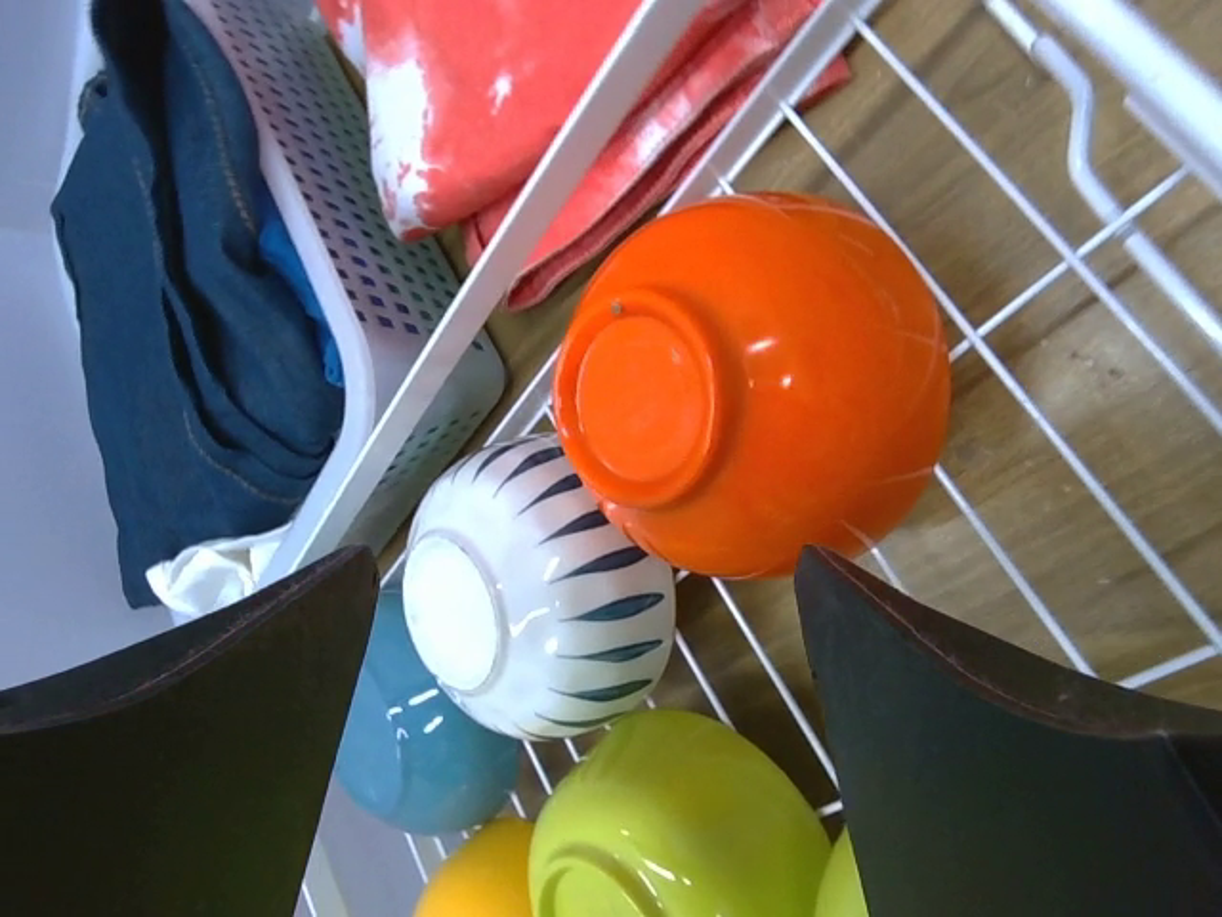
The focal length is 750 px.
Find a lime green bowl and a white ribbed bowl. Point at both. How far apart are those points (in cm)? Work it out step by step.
Lime green bowl: pixel (678, 822), depth ≈ 21.6 cm
White ribbed bowl: pixel (533, 593), depth ≈ 23.0 cm
Gap in the image plane ≈ 7.8 cm
Depth gap = 23.0 − 21.6 = 1.4 cm
Total distance = √(gap in the image plane² + depth gap²) = √(7.8² + 1.4²) = 7.9 cm
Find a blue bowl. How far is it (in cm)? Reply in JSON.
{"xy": [413, 755], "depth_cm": 30.0}
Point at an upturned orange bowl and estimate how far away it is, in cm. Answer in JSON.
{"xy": [764, 381], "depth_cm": 16.6}
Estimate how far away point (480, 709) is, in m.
0.26
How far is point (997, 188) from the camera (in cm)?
21.3
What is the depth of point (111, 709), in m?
0.07
